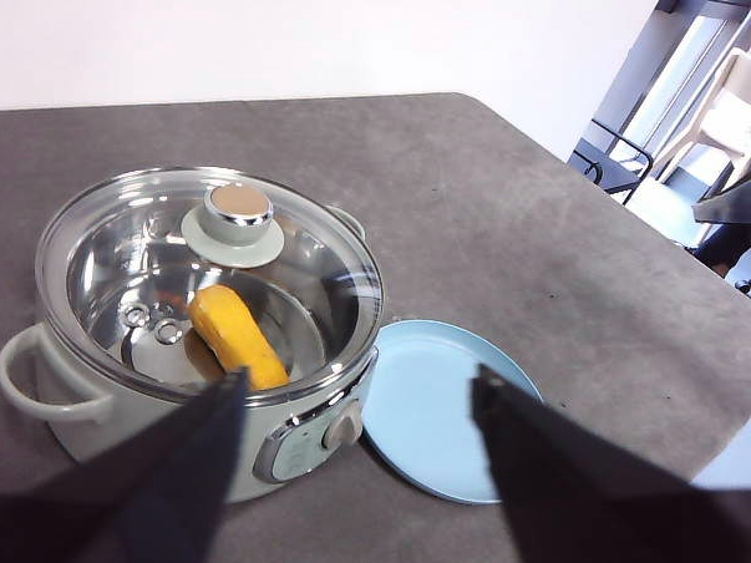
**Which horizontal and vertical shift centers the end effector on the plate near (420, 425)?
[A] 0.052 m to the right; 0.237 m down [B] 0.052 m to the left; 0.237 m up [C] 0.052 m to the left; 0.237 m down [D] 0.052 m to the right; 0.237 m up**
A

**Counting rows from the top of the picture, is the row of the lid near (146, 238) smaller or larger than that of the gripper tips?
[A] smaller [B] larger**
A

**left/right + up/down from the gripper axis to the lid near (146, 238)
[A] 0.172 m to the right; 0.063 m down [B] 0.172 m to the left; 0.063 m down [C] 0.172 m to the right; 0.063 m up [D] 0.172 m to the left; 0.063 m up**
B

